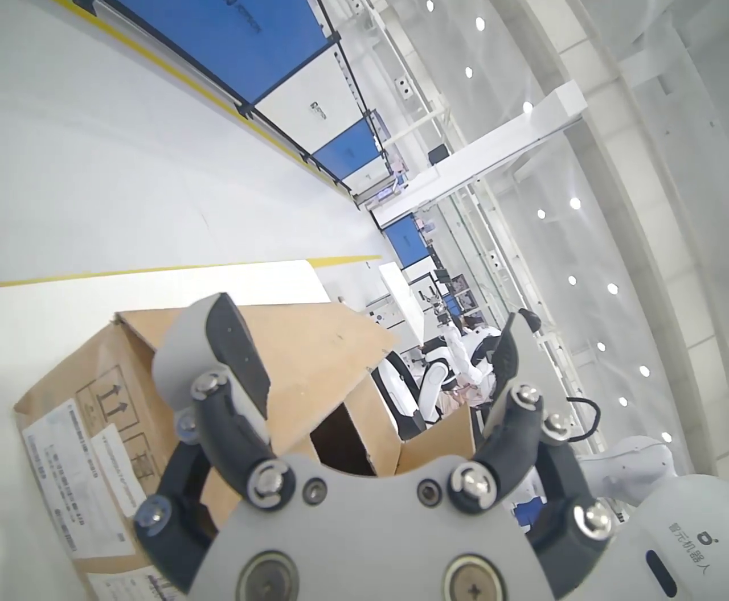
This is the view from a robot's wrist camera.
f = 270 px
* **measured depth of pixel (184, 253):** 122 centimeters.
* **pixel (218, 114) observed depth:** 214 centimeters.
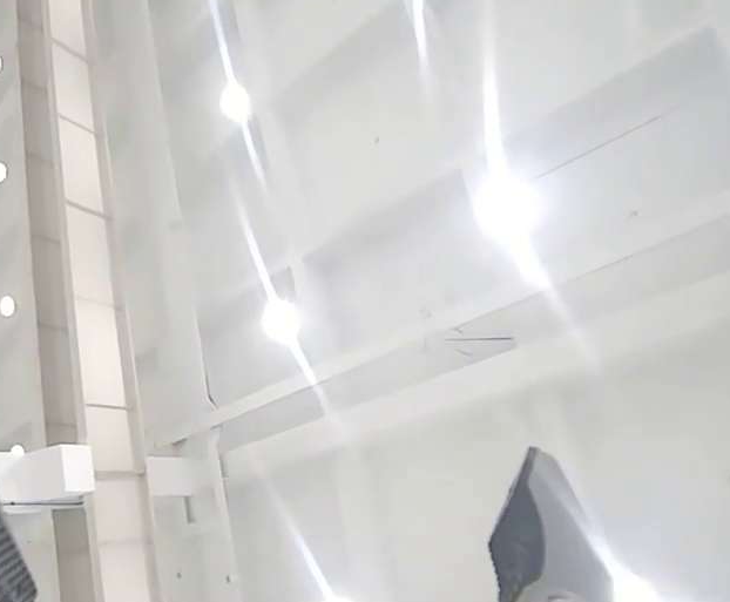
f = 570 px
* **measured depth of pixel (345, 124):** 520 centimeters.
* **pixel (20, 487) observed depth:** 495 centimeters.
